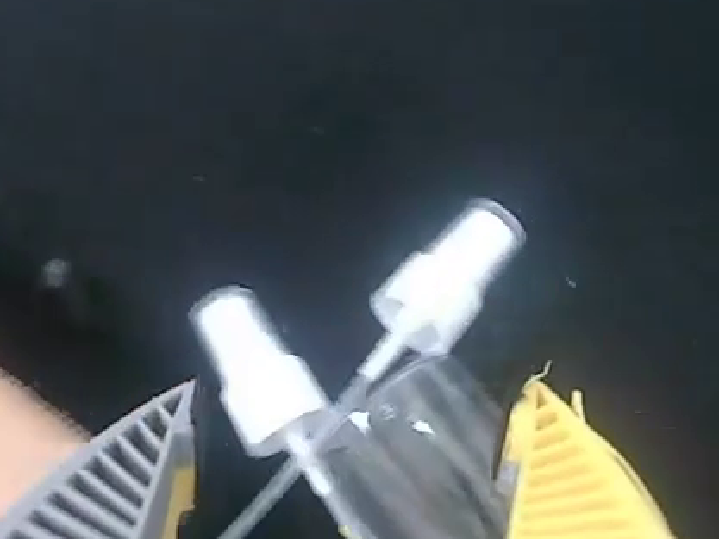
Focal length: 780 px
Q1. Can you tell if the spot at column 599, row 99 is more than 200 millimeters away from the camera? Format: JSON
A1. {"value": true}

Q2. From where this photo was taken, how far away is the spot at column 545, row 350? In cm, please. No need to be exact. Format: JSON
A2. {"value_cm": 24}

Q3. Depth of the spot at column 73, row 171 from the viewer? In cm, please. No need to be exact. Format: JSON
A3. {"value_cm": 27}

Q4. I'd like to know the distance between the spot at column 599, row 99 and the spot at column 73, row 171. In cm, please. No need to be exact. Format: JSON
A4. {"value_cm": 19}

